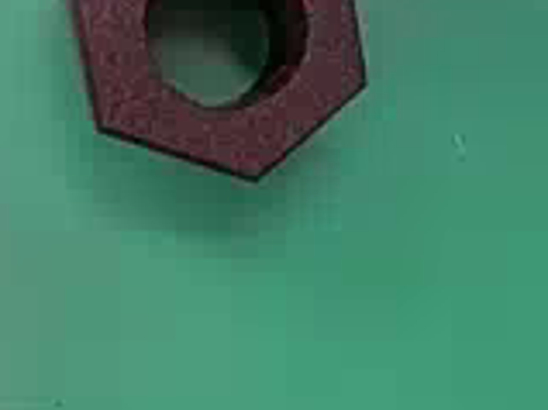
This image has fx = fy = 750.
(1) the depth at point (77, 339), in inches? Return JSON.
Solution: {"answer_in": 11.5}
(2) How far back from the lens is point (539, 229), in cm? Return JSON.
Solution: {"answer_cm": 33.2}
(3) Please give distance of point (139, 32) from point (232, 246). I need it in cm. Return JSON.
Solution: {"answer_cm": 10.0}
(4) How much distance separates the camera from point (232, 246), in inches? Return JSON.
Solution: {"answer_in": 11.8}
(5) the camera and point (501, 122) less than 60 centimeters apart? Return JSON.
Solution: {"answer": true}
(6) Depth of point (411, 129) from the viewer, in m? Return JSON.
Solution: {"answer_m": 0.312}
